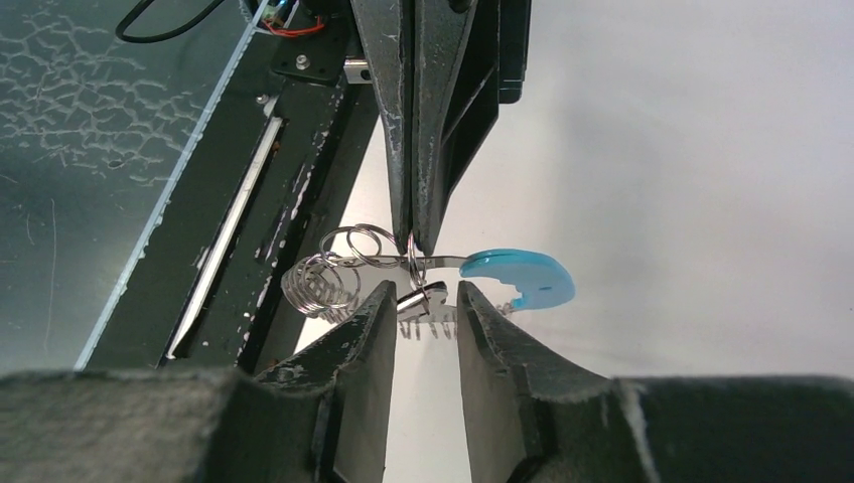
Question: Tell me which way, left or right, the TCP should go for the blue grip.
Answer: Right.

Question: How far forward along the tool axis does the blue grip sit relative to the gripper's fingertips? Roughly is fine.
Answer: 2 cm.

